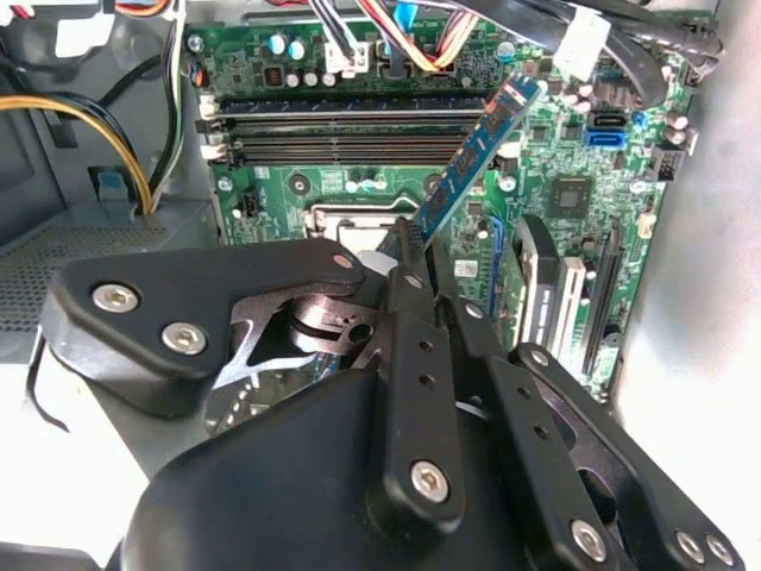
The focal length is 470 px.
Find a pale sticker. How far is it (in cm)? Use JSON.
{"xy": [585, 38], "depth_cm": 15.4}
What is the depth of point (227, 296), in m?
0.09
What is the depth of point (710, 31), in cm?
19.7
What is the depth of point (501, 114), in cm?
15.0
